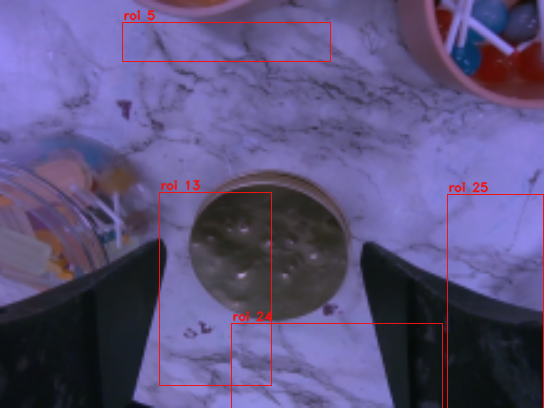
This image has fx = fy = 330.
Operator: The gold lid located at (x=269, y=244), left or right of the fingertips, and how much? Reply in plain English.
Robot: 3 mm right, approximately.
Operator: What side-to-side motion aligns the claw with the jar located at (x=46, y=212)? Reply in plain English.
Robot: Something like 96 mm left.
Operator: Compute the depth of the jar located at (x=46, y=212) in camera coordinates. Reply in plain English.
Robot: It's roughly 148 mm from the lens.
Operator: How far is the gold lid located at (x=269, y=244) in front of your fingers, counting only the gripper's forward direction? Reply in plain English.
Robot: That'd be 12 mm.
